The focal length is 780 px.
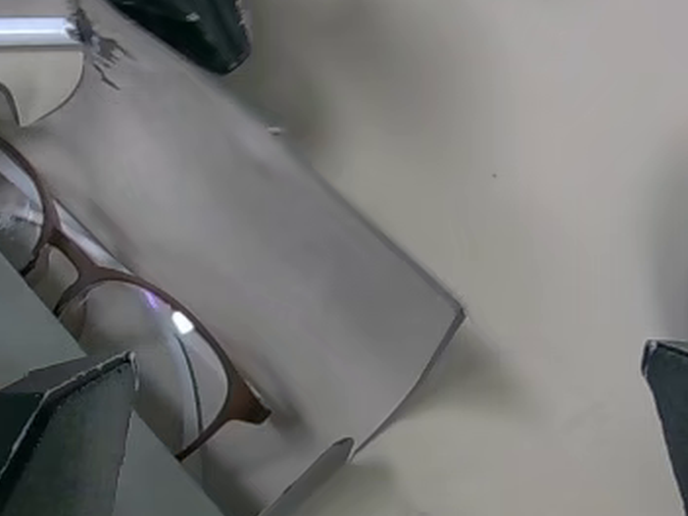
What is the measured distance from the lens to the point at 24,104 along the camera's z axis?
0.26 meters

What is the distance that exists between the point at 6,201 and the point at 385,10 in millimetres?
170

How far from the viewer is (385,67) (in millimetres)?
296

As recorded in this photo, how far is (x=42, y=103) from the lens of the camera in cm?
26.1

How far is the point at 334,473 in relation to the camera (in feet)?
0.66

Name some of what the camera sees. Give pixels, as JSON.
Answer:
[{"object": "glasses", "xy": [108, 295]}]

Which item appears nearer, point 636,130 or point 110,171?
point 110,171

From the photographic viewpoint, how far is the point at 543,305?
24.9 cm

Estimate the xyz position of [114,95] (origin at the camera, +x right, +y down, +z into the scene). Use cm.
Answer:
(-7.9, -5.6, 26.5)

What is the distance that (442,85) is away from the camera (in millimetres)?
295

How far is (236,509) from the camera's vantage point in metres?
0.19

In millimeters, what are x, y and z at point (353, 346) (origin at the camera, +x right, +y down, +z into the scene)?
(3, 26, 228)

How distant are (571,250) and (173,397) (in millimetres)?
143

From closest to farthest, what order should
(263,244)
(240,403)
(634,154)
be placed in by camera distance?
(240,403) → (263,244) → (634,154)

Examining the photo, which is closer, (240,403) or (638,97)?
(240,403)

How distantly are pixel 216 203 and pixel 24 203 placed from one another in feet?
0.20

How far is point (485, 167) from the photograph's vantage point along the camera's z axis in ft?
0.91

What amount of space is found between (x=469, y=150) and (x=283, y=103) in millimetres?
68
